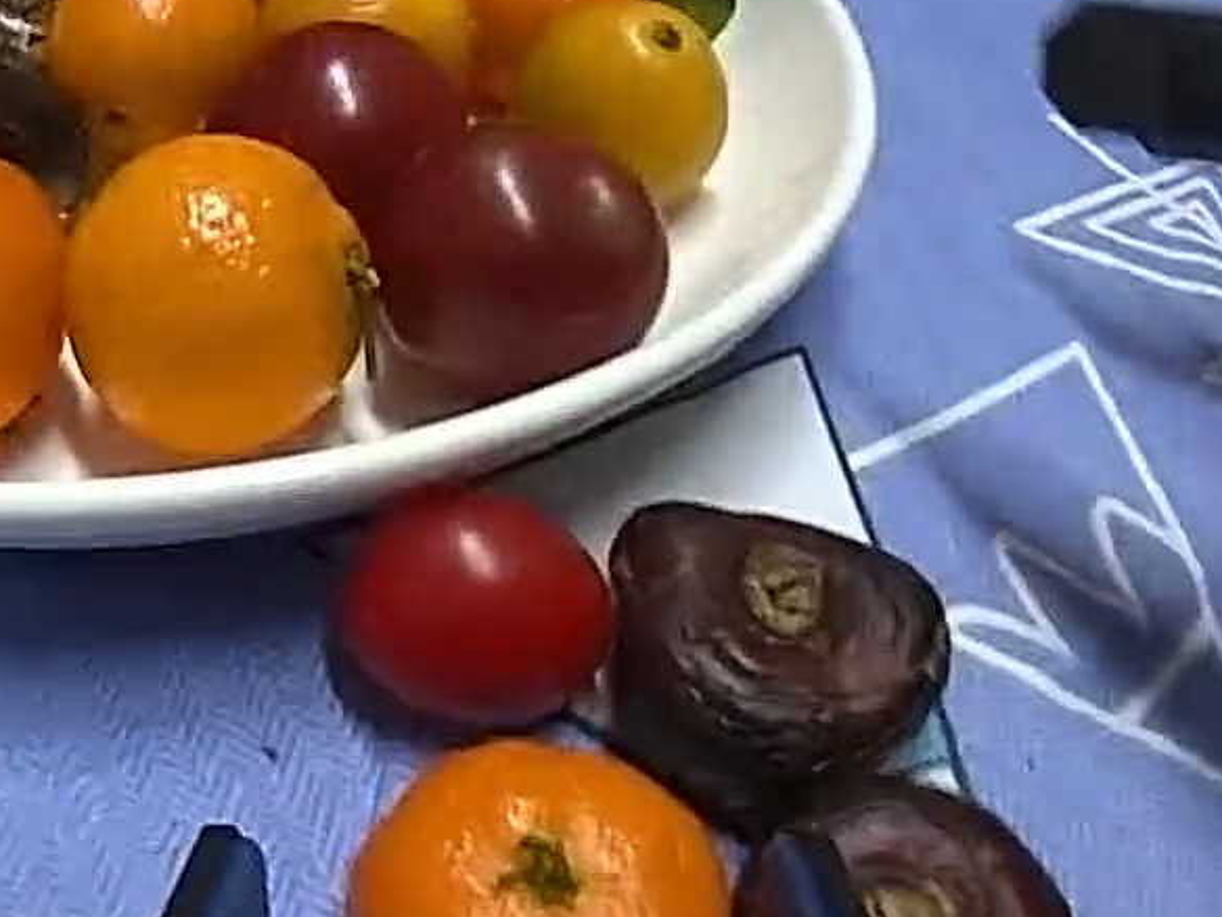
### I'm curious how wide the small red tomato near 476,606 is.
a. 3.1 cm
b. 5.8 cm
a

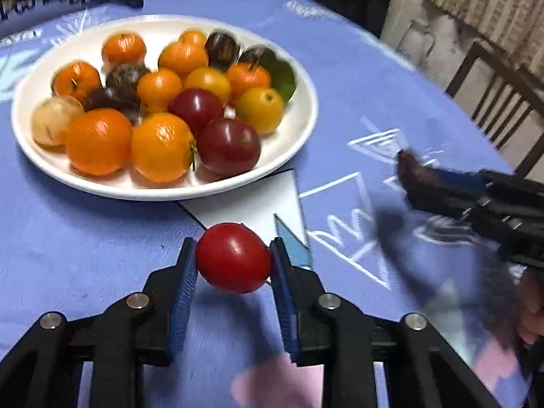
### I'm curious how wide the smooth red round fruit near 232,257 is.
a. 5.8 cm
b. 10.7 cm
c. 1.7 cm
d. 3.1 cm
d

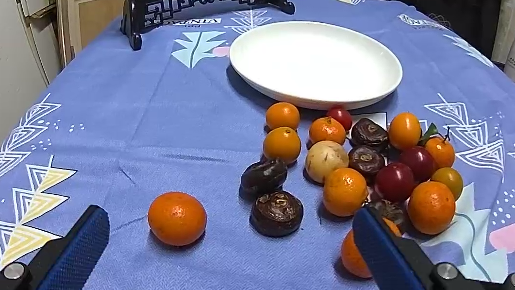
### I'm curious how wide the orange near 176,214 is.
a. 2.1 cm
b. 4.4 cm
b

